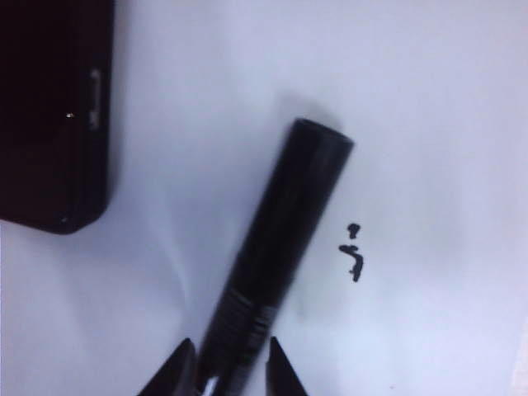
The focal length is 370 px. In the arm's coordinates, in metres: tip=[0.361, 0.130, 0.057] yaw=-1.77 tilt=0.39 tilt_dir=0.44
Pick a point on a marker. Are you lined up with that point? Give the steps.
Marker: pixel (277, 256)
Going straight down, the gripper lands at: (243, 326)
Offset right in the image ≈ 0.009 m
Offset up in the image ≈ 0.021 m
Image right, in the arm's axes = (cos(yaw), sin(yaw)) = (cos(-1.77), sin(-1.77)) = (-0.198, -0.980)
Image up, in the arm's axes = (-sin(yaw), cos(yaw)) = (0.980, -0.198)
Move = offset right × image right + offset up × image up = 0.009 × (-0.198, -0.980) + 0.021 × (0.980, -0.198) = (0.019, -0.013) m
Target = tip + move = (0.361, 0.130) + (0.019, -0.013) = (0.380, 0.117) m
Length of the move = √(0.019² + (-0.013)²) = 0.023 m
Lined up (within 0.02 m)? 0.023 ≥ 0.02, so no
